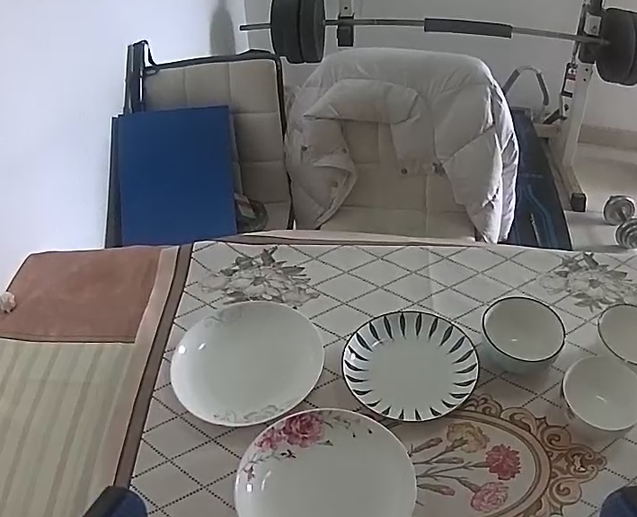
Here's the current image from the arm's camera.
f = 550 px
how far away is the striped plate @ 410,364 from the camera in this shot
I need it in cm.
73.9 centimeters
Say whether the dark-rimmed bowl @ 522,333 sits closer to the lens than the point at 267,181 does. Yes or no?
yes
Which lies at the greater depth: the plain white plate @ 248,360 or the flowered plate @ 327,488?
the plain white plate
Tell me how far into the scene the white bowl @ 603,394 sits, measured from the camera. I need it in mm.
657 millimeters
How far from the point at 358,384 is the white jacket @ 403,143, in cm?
81.6 centimeters
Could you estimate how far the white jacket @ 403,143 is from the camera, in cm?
137.3 centimeters
